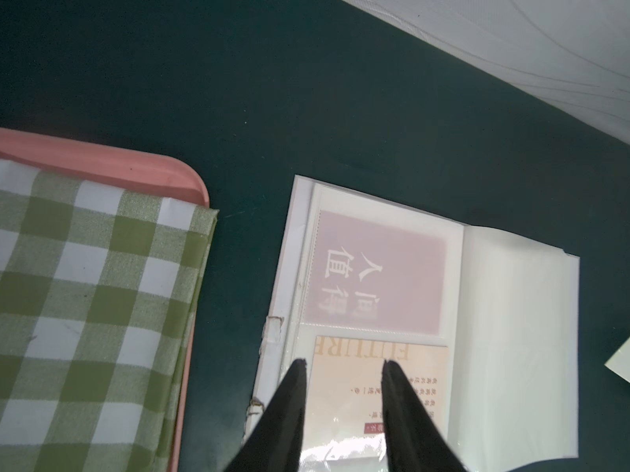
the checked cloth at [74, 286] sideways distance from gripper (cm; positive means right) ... -18
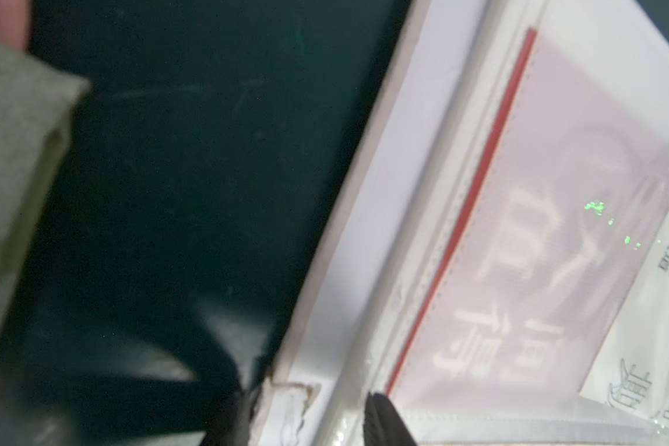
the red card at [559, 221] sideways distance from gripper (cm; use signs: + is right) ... 7
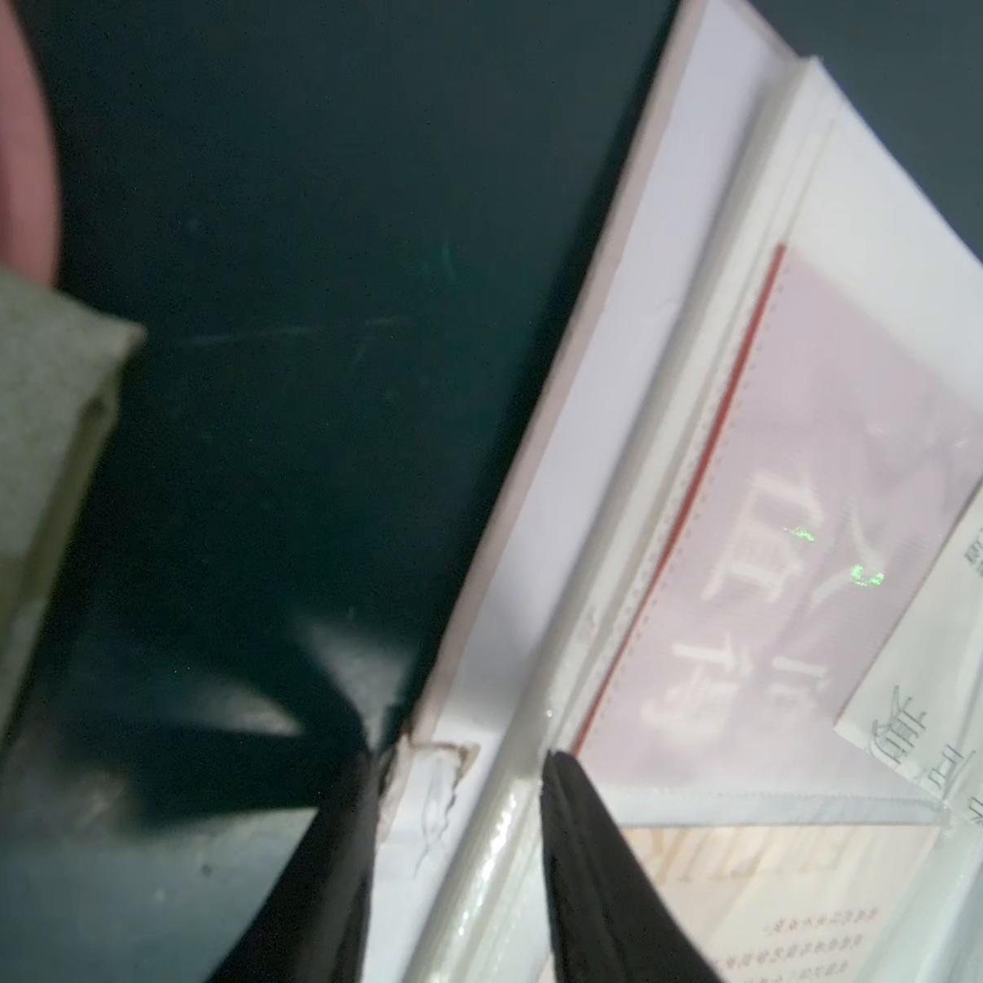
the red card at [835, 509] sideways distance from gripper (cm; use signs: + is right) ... 8
